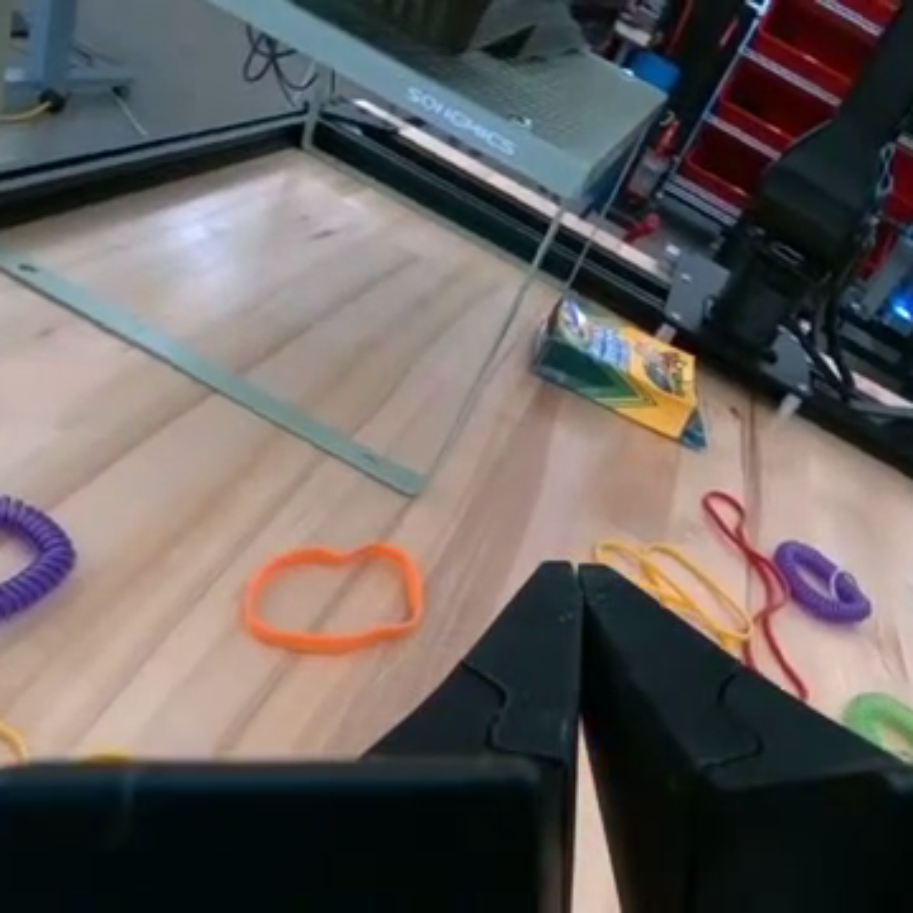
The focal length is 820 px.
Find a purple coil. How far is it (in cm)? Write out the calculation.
Location: (843, 607)
Edges: (777, 553), (862, 617)
Size in the image = √((862 - 777)² + (617 - 553)²) = 106 px
Physical size ≈ 5.2 cm
Depth = focal length × physical size / size in the image = 820 × 5.2 / 106 = 40.2 cm
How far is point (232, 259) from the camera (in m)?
0.440
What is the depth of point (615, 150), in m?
0.326
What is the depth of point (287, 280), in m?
0.448
